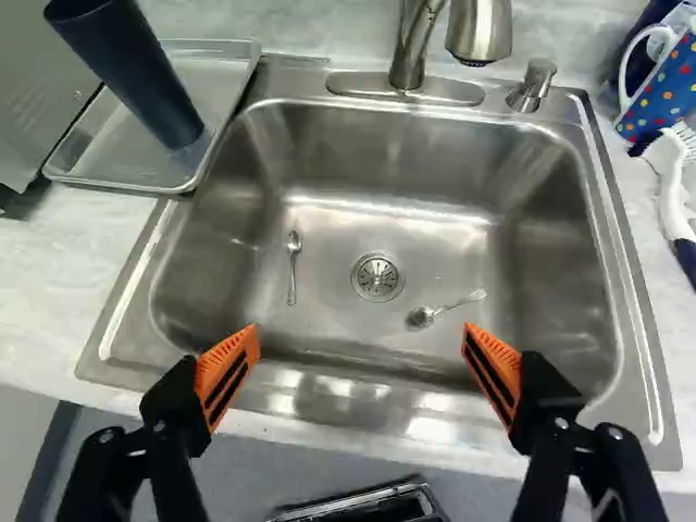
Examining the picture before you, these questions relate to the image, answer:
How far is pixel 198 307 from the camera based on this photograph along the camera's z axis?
1.222 feet

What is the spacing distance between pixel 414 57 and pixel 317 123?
0.606ft

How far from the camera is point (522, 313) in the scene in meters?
0.438

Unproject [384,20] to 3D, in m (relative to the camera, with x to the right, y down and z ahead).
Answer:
(0.043, -0.406, 0.413)

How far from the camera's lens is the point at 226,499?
94.1 centimetres

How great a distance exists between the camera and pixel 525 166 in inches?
17.80

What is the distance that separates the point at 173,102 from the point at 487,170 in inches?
20.15

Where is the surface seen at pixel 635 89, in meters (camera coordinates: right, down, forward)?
(0.418, -0.273, 0.371)

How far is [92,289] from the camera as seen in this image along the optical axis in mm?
308

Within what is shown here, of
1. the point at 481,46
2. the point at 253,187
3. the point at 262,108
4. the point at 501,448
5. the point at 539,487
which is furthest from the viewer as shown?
the point at 253,187

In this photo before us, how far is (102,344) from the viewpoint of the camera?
28.5cm

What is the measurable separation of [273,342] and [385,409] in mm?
289

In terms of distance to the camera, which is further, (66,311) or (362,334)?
(362,334)

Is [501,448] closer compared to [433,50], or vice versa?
[501,448]

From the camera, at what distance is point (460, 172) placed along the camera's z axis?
501 millimetres

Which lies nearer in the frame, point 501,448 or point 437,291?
point 501,448

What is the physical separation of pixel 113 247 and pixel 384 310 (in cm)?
42.3

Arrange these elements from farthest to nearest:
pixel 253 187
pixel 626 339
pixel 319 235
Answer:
pixel 319 235 → pixel 253 187 → pixel 626 339

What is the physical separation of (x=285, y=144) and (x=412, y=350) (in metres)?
0.456

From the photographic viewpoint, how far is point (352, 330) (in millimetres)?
494

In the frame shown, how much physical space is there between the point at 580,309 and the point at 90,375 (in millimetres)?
577

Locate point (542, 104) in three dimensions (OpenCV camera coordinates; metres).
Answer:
(0.302, -0.273, 0.420)

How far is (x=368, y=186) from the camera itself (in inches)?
22.10
